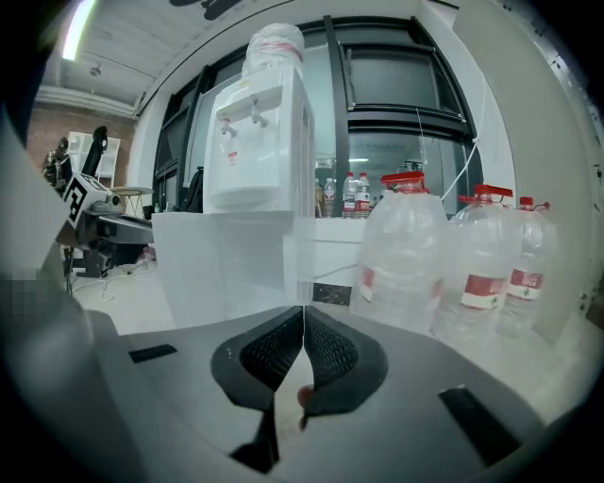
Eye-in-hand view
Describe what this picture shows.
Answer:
A wide-angle view past a black-tipped gripper shows a white water dispenser near dark-framed windows, with large red-capped water bottles to its right.
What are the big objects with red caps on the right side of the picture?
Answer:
Large plastic water bottles
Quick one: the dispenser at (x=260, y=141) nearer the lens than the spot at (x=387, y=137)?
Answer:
yes
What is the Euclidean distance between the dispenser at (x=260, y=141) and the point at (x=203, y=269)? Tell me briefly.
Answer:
Just about 15.7 inches.
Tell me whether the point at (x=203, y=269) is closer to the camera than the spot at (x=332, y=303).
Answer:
yes
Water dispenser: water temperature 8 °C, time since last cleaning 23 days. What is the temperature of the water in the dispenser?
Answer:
The water in the dispenser is at 8 °C.
